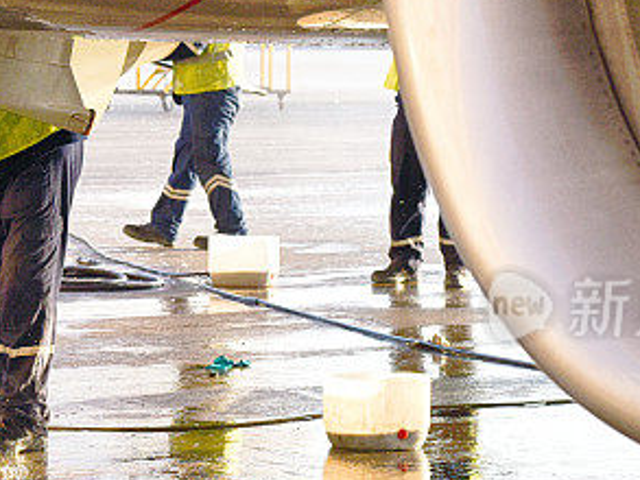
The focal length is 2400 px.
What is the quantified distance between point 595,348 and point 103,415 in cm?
509

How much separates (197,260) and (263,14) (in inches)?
366

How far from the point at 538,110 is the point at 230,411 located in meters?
5.01

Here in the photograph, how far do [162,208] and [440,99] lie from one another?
1232 cm

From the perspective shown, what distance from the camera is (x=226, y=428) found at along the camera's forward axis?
7.82 meters

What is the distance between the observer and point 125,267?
13333mm

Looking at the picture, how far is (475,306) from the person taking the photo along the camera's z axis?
1196cm

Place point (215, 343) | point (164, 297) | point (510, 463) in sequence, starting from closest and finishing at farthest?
1. point (510, 463)
2. point (215, 343)
3. point (164, 297)

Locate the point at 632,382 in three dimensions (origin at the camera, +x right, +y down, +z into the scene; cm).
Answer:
(39, 18, 305)

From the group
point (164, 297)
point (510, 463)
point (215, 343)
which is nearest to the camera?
point (510, 463)

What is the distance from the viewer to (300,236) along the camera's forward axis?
1683cm

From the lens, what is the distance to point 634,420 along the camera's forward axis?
9.92ft

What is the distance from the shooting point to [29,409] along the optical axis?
288 inches

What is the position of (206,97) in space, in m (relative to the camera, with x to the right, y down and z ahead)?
(-0.68, -0.86, 14.51)

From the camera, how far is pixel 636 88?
3.39 meters

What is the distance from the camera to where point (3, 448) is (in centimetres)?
720

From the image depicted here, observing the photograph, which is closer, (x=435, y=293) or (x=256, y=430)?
(x=256, y=430)

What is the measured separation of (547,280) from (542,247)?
0.16ft

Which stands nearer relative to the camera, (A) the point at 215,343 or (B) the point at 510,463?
(B) the point at 510,463

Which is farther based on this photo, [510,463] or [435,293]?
[435,293]

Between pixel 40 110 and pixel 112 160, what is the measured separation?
21.6m

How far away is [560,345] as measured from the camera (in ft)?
10.2

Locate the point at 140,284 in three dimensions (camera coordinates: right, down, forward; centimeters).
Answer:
(-95, 24, 1279)
